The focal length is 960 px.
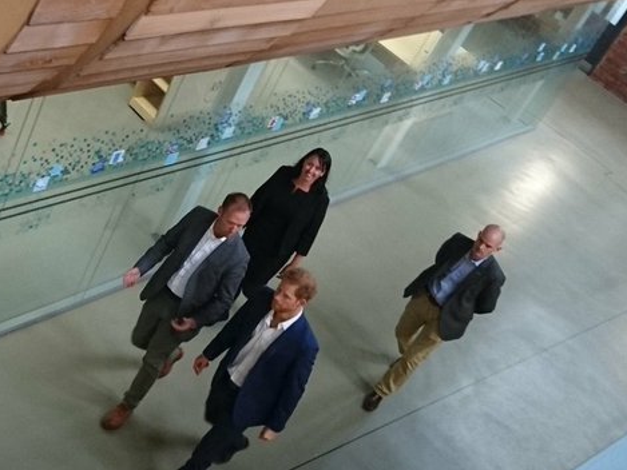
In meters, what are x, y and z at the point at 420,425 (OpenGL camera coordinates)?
(0.75, -1.38, -7.39)

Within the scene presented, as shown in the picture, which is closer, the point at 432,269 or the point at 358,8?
the point at 358,8

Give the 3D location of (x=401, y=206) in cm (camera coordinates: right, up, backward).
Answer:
(84, 29, -977)

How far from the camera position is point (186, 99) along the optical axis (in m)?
6.03

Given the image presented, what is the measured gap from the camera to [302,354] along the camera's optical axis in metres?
4.85

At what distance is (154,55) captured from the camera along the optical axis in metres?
3.31

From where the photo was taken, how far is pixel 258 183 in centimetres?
765

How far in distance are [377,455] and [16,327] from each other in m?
2.63

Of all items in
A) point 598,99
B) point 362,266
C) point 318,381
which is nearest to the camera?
point 318,381

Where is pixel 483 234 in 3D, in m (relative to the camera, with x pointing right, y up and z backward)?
(1.06, 0.01, -6.41)

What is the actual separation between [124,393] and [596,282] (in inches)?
234

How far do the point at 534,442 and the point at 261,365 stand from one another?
359 cm

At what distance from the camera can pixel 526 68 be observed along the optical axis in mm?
10927

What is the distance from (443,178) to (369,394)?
396 centimetres

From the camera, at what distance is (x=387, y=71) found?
815 cm

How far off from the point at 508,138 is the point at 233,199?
782 centimetres

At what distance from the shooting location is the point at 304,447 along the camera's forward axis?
6.63 m

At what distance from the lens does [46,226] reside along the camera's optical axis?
5717 mm

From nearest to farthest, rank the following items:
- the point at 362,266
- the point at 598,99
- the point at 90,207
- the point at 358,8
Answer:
1. the point at 358,8
2. the point at 90,207
3. the point at 362,266
4. the point at 598,99

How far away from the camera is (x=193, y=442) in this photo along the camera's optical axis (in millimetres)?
6152

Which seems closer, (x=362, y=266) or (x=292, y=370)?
(x=292, y=370)

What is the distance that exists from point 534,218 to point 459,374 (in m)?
3.38
